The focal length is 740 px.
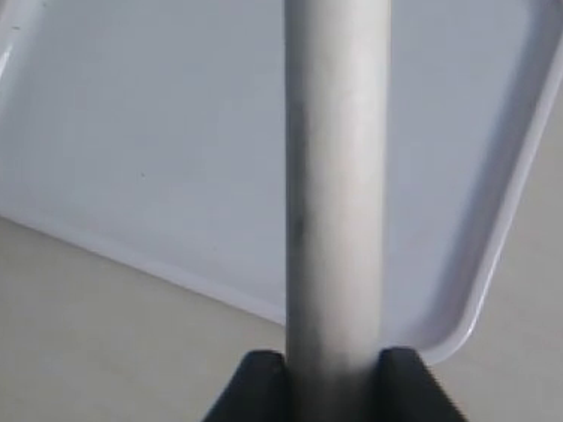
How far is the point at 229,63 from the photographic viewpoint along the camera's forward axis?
35.0 centimetres

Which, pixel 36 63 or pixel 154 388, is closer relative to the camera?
pixel 154 388

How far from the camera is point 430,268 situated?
1.058 ft

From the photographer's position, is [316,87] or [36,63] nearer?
[316,87]

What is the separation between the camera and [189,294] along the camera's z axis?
0.339 m

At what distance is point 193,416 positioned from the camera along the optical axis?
331 millimetres

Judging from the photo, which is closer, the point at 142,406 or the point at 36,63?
the point at 142,406

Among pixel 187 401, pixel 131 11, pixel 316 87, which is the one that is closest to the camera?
pixel 316 87

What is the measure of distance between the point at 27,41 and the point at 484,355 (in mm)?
260

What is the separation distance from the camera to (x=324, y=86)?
0.095 meters

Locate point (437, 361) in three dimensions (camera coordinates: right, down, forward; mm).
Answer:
(67, 64, 313)

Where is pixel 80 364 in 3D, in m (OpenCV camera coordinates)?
(-0.091, 0.069, 0.343)

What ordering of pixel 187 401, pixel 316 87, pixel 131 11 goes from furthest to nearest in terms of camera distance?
pixel 131 11 → pixel 187 401 → pixel 316 87

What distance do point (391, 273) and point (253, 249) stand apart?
6.3 cm

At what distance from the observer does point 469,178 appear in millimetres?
325

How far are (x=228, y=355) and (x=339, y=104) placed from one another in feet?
0.826

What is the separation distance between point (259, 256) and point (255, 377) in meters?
0.230

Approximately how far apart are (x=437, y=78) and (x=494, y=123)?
0.108 ft

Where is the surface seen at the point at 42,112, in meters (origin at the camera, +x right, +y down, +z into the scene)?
(-0.114, -0.047, 0.361)

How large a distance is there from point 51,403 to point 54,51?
0.542 ft

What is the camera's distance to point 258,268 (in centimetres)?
33.4

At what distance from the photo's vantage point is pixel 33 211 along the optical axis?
0.353m

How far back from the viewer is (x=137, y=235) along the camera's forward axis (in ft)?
1.134
